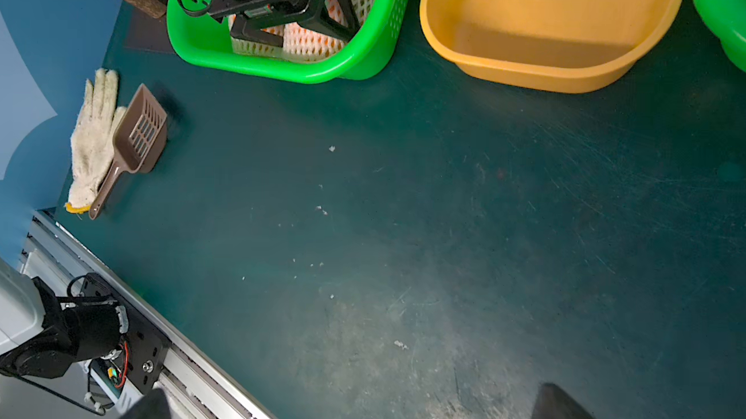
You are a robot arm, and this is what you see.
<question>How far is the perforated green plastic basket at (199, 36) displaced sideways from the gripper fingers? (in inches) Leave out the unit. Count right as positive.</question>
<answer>-6</answer>
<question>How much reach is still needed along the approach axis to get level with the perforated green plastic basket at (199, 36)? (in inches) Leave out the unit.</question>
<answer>15</answer>
